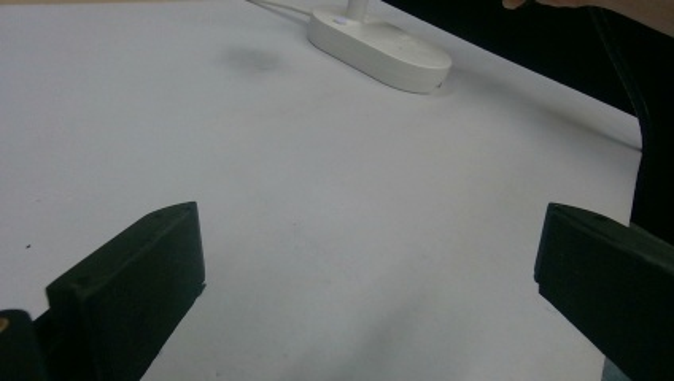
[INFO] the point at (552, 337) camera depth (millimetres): 181
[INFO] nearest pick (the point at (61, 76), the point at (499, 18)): point at (61, 76)
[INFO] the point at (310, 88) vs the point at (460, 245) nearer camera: point at (460, 245)
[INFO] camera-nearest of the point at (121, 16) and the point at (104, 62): point at (104, 62)
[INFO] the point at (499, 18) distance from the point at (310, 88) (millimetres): 420
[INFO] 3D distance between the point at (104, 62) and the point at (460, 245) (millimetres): 302
